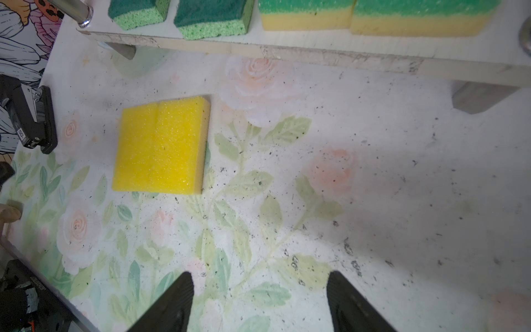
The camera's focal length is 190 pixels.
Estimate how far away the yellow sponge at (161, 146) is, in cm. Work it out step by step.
True span ≈ 11.4 cm
Endpoints: (156, 192), (166, 101)
Apparent span = √((166 − 156)² + (192 − 101)²) = 92 px
Depth = focal length × true span / apparent span = 190 × 11.4 / 92 = 23.5 cm
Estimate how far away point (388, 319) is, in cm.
15.5
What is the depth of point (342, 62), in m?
0.141
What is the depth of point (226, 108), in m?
0.241
